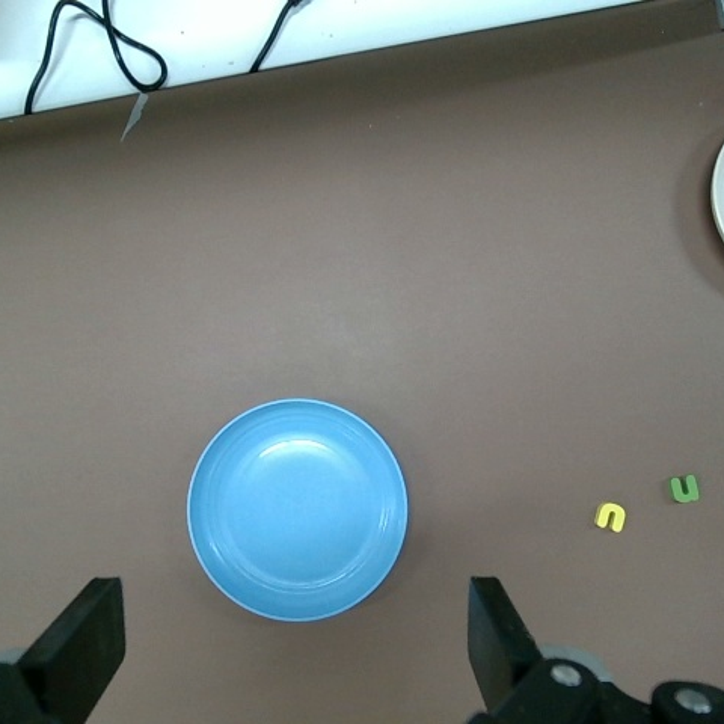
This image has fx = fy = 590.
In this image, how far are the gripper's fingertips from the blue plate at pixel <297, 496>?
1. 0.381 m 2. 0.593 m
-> 1
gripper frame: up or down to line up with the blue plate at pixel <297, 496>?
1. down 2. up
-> 1
